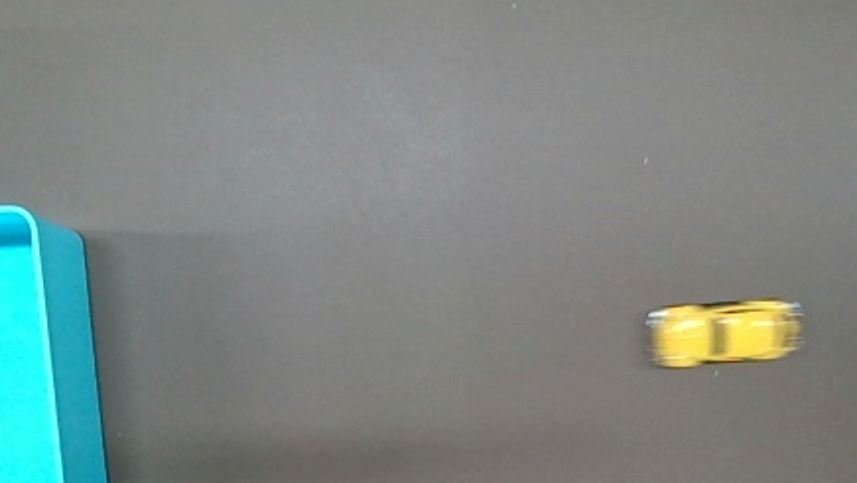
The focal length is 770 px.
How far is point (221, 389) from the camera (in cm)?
58.3
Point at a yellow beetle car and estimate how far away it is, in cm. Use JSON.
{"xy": [753, 330], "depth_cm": 58.8}
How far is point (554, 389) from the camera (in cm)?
59.5
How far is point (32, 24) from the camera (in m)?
0.542
